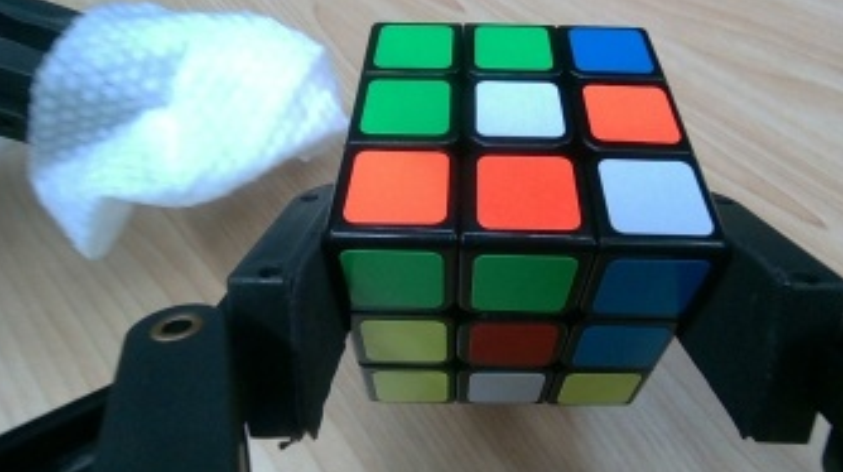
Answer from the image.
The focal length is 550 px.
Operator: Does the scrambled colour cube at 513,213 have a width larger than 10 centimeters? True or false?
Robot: False.
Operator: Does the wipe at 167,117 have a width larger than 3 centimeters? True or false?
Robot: True.
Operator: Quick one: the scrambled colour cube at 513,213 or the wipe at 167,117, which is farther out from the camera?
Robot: wipe
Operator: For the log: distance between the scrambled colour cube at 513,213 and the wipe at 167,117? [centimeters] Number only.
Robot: 9.3
